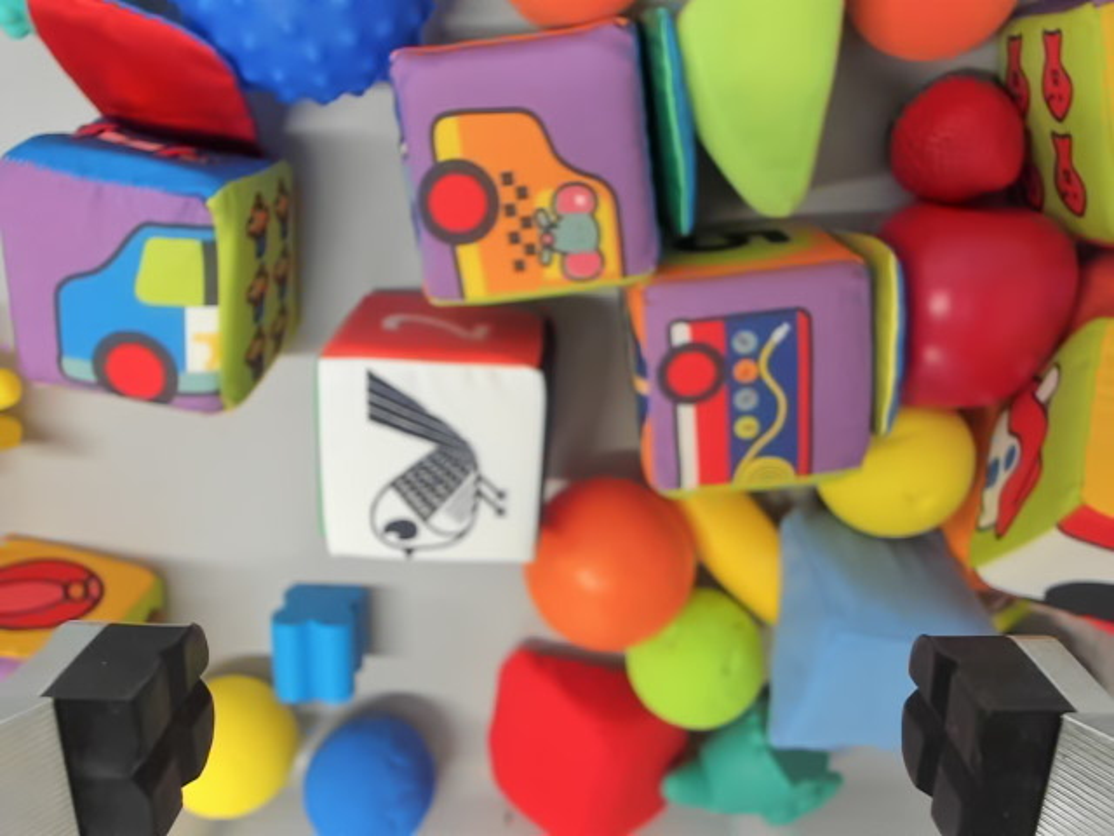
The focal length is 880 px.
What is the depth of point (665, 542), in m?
0.354
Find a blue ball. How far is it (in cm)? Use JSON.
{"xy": [368, 775], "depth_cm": 40.4}
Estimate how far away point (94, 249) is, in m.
0.282
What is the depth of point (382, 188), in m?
0.352
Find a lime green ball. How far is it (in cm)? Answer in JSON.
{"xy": [697, 659], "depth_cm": 37.3}
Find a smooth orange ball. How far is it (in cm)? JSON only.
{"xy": [610, 563], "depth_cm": 34.4}
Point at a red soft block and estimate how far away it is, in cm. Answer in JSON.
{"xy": [575, 741], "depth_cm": 39.4}
